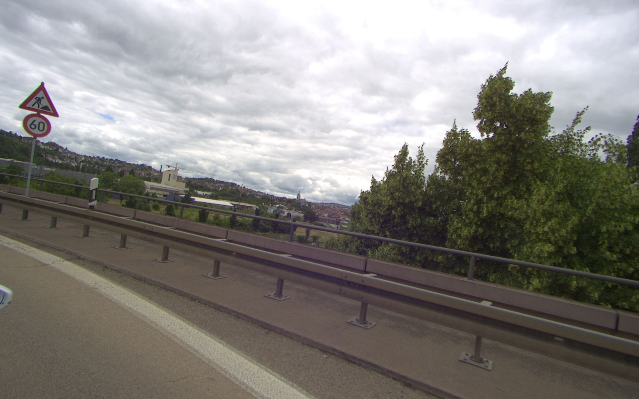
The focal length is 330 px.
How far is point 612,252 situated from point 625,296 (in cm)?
79

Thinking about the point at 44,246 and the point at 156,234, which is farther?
the point at 44,246

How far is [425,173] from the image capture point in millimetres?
8922

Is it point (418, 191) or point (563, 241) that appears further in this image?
point (418, 191)

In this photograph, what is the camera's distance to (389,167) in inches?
324

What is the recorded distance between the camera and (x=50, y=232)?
7341 millimetres

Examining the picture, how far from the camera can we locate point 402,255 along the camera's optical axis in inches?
335

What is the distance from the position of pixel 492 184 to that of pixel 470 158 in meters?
0.92

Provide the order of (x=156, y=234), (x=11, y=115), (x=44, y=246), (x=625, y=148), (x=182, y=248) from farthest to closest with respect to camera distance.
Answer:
(x=11, y=115), (x=625, y=148), (x=44, y=246), (x=156, y=234), (x=182, y=248)

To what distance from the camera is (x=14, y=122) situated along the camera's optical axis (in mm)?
8238

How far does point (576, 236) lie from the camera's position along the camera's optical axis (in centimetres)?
614

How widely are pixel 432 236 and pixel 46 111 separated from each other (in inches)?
420

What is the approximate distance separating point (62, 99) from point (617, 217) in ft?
41.6

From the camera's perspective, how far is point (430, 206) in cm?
847

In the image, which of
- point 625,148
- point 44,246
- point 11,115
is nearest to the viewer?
point 44,246

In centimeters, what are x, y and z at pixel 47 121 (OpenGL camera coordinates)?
(-669, 205, -805)

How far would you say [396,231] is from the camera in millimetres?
8956

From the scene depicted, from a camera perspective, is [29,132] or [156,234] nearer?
[156,234]

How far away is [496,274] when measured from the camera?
24.0 ft

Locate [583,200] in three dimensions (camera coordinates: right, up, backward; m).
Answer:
(6.07, 0.16, -7.59)

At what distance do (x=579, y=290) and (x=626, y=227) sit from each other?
4.40 ft

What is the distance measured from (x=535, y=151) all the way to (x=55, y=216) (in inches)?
431

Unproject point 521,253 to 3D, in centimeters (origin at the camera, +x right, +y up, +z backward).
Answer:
(402, -87, -660)
